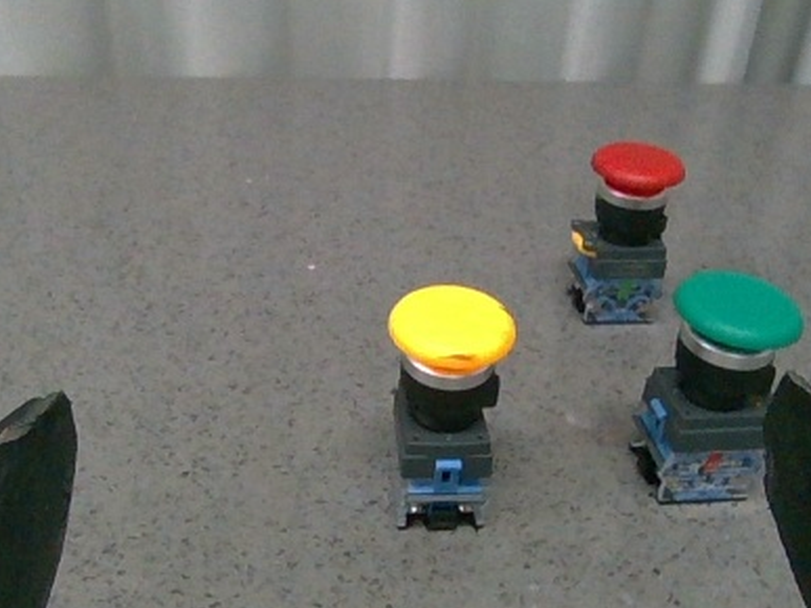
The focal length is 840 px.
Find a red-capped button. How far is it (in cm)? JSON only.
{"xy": [638, 170], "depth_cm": 35.2}
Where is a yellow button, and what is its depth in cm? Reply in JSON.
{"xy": [457, 330], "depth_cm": 25.3}
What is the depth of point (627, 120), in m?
0.614
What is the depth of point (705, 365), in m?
0.269
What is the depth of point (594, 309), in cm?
38.1
